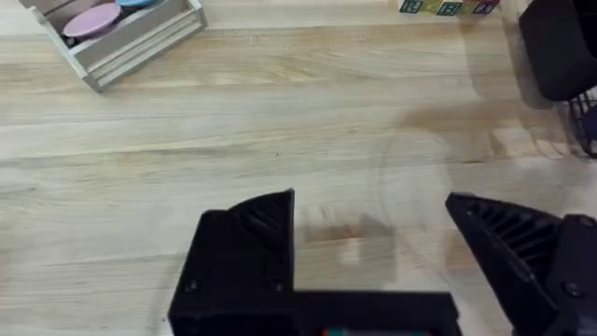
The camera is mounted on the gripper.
**ok so the grey slatted tray located at x=131, y=37 and the spot at pixel x=107, y=295, which one is further away from the camera in this shot**
The grey slatted tray located at x=131, y=37, by depth.

**Assess if the spot at pixel x=428, y=19 is at a larger distance from the camera than the spot at pixel x=356, y=176.**
Yes.

**Looking at this photo, what's the depth of the spot at pixel x=596, y=204? Roughly is fine.**
Depth: 48 centimeters.

**What depth does the camera see the spot at pixel x=342, y=266 at? Roughly is fine.**
Approximately 43 centimeters.

**Checking: how far is the spot at pixel x=42, y=23 from my camera right now? Roughly is fine.**
Looks like 44 centimeters.

